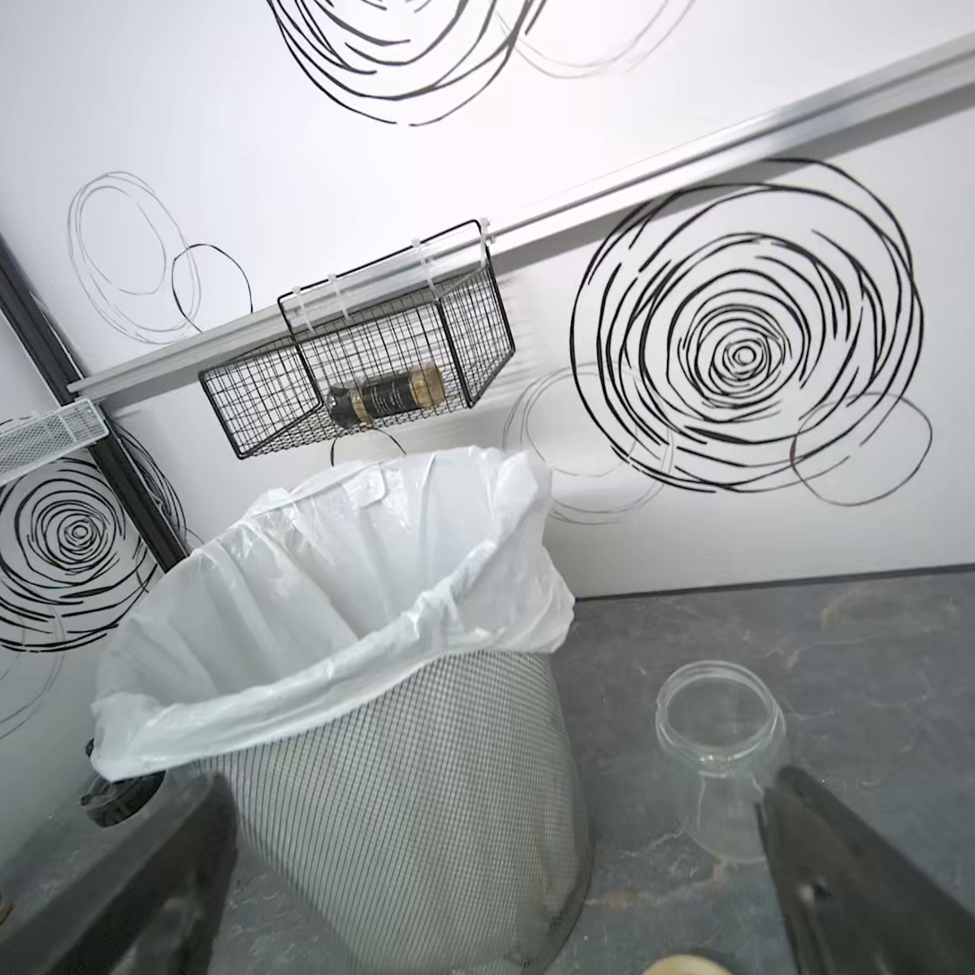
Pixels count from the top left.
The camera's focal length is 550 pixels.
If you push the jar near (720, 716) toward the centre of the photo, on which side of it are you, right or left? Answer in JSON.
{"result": "right"}

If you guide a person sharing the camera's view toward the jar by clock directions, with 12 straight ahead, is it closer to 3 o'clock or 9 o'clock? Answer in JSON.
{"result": "3 o'clock"}

